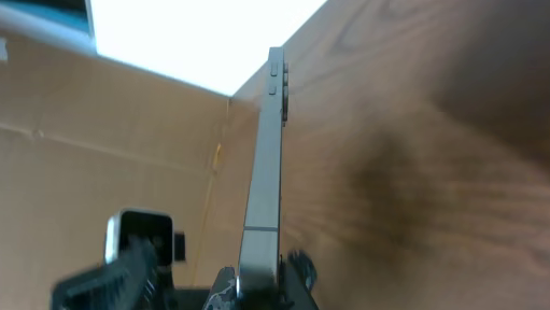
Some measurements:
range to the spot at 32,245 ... 73.5 cm
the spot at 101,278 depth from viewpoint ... 14.9 cm
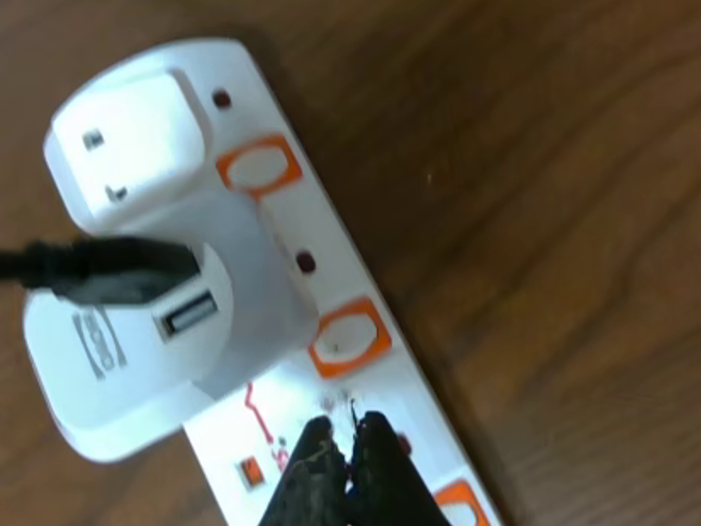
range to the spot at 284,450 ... 14.5 cm
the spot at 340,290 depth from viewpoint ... 15.1 cm
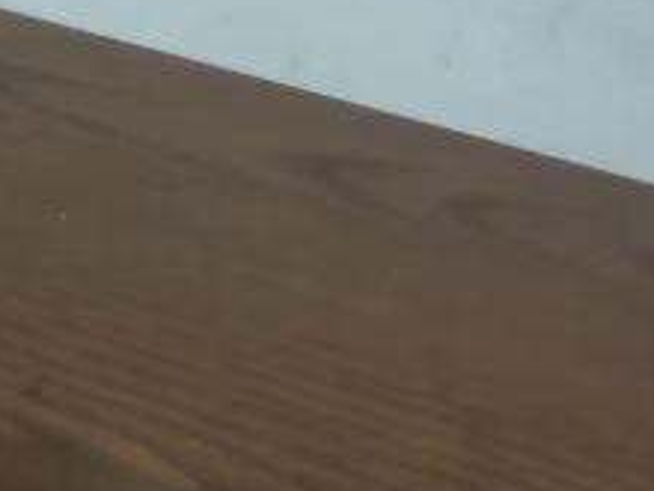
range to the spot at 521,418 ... 39.1 cm
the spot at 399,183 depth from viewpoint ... 53.2 cm
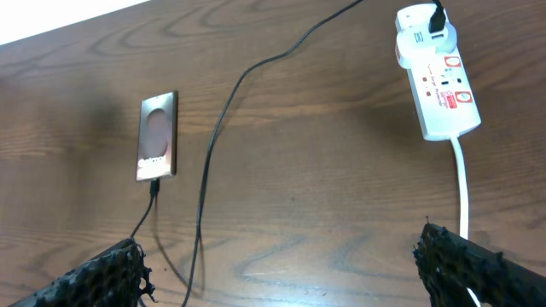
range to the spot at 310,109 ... 43.2 cm
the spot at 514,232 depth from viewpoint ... 31.3 cm
